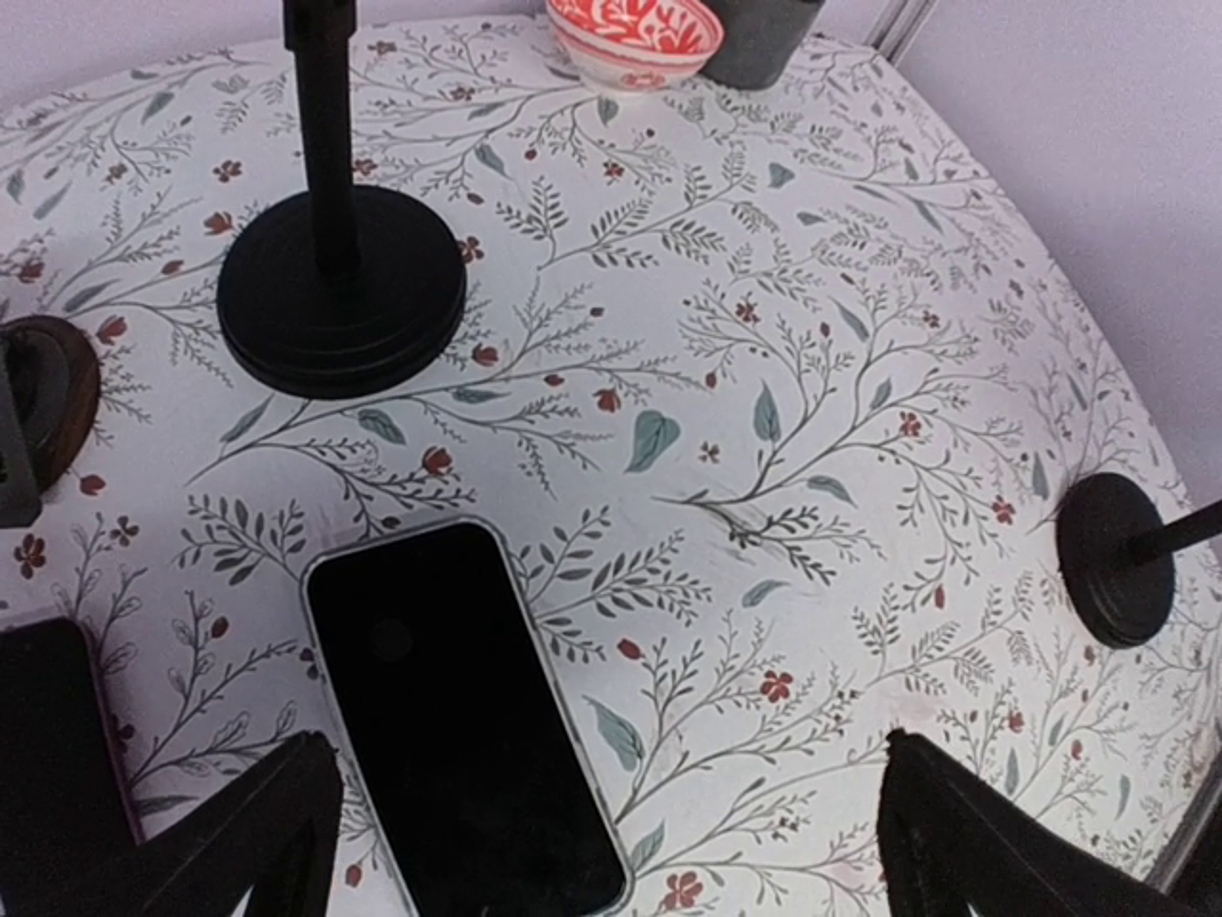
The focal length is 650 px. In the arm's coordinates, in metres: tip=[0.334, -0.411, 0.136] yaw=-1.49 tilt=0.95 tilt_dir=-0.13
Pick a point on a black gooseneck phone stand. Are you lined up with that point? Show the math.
Black gooseneck phone stand: at (340, 291)
Going straight down, the gripper lands at: (507, 767)
Offset right in the image: about -0.083 m
Offset up in the image: about 0.174 m
Image right, in the arm's axes = (cos(yaw), sin(yaw)) = (cos(-1.49), sin(-1.49)) = (0.081, -0.997)
Image up, in the arm's axes = (-sin(yaw), cos(yaw)) = (0.997, 0.081)
Move = offset right * image right + offset up * image up = -0.083 * (0.081, -0.997) + 0.174 * (0.997, 0.081) = (0.167, 0.097) m
Goal = tip + move = (0.334, -0.411) + (0.167, 0.097) = (0.501, -0.314) m
Length of the move = sqrt(0.167^2 + 0.097^2) = 0.193 m
Lined up (within 0.02 m)? 0.193 >= 0.02, so no
